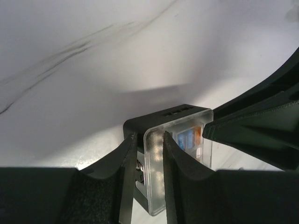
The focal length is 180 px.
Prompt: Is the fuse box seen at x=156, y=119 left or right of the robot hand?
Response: right

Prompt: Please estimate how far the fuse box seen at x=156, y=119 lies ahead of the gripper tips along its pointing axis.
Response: 1.7 centimeters ahead.

